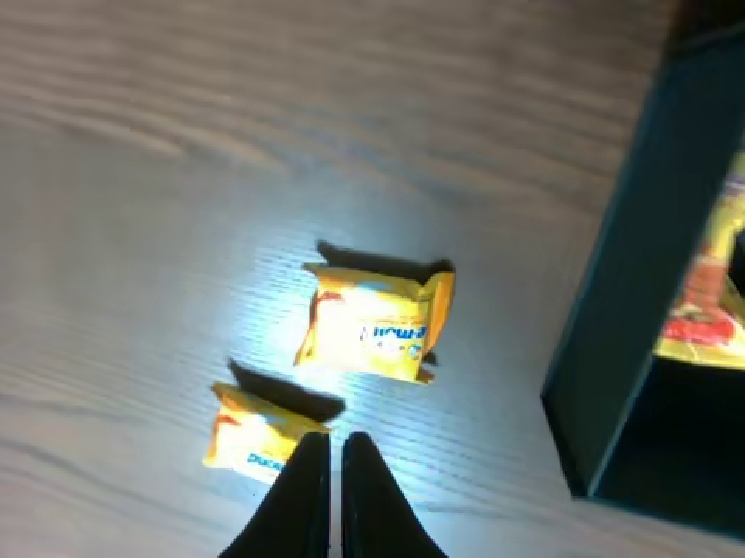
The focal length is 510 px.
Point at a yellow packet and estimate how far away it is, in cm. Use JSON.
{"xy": [379, 312], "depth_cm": 25.8}
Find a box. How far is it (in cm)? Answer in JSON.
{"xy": [693, 442], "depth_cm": 24.8}
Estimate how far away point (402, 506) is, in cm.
6.6
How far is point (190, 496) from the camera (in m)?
0.35
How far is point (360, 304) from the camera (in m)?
0.26
